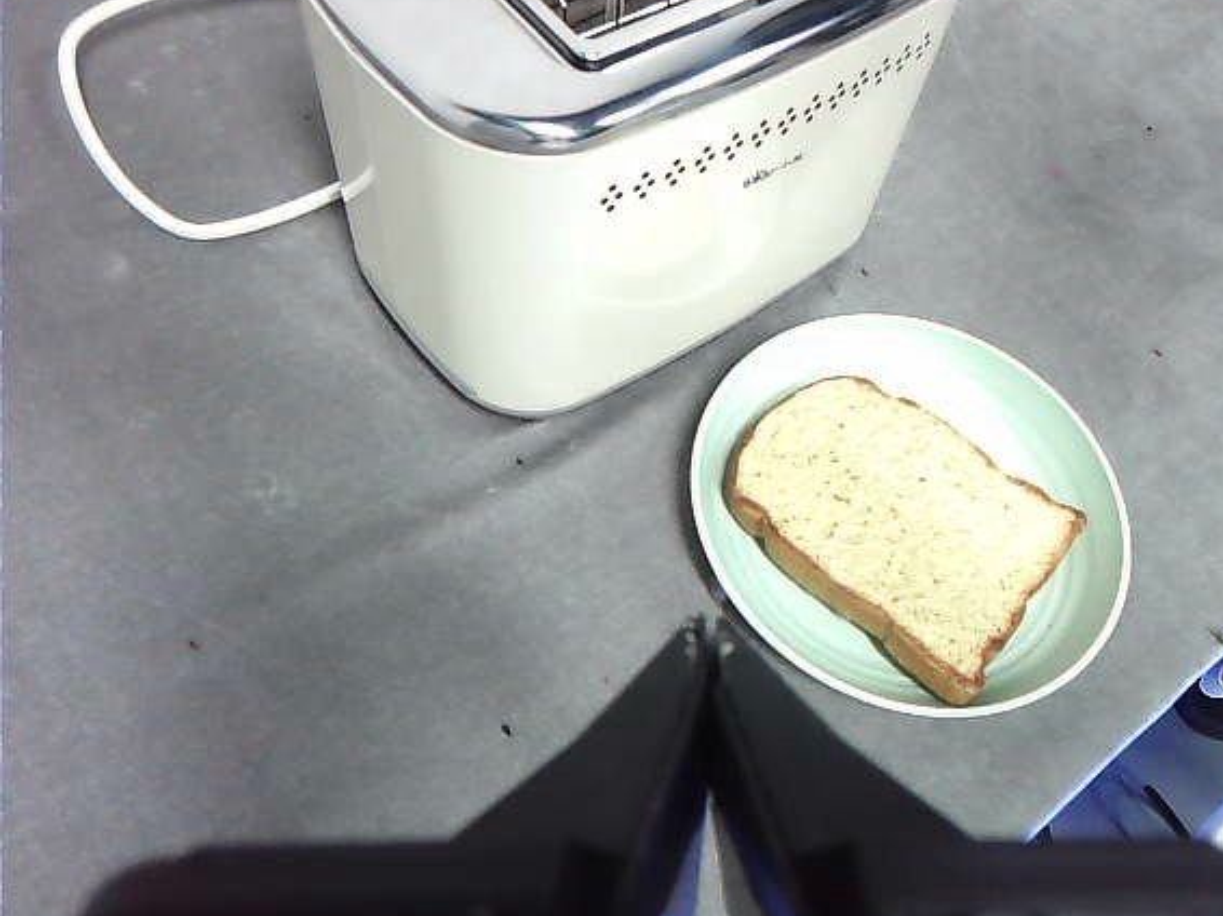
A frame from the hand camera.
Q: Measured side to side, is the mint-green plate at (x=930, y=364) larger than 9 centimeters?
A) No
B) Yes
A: B
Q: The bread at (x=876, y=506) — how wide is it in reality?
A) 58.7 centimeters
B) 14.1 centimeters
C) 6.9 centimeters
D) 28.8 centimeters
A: B
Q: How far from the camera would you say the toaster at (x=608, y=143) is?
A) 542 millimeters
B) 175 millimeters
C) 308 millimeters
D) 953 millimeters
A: C
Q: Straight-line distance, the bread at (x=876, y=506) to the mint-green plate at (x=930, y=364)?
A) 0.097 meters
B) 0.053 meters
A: A
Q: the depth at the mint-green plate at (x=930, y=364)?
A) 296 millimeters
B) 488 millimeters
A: B
